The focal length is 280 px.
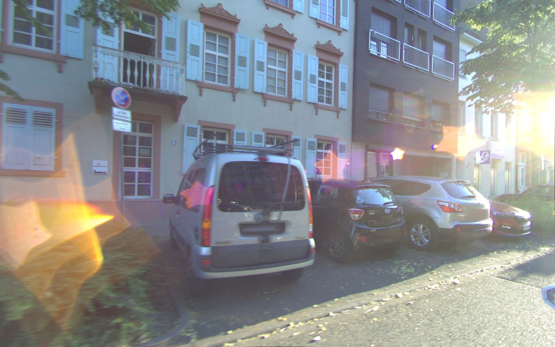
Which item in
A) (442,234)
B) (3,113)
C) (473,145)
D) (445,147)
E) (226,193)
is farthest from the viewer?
(473,145)

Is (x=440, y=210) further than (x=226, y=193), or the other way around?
(x=440, y=210)

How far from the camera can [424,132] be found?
15948 millimetres

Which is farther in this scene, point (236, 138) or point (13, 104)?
point (236, 138)

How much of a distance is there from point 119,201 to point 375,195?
7.30 m

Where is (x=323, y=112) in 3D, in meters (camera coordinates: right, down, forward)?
(1.90, -2.67, 12.46)

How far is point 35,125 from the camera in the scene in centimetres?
753

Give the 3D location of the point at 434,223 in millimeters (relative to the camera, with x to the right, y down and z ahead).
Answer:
(3213, 946, 5885)

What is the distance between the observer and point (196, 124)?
961 centimetres

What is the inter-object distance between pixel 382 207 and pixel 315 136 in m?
7.31

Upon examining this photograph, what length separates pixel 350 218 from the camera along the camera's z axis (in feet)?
16.8

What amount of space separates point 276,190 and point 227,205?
0.64 meters

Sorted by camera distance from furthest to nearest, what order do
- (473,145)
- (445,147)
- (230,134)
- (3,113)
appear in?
(473,145) > (445,147) > (230,134) > (3,113)

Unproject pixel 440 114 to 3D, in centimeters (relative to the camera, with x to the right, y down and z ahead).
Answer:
(966, -350, 1707)

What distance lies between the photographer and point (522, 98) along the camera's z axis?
1268 cm

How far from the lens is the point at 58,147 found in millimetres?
7800

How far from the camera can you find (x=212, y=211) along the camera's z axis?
10.5ft

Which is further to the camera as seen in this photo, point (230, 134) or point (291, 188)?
point (230, 134)

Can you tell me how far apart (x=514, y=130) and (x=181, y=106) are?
2466 cm

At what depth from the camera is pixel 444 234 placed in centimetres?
574

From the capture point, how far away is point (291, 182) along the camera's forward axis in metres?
3.82

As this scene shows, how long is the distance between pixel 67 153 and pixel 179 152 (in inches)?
118

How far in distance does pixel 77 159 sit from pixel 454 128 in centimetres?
1899
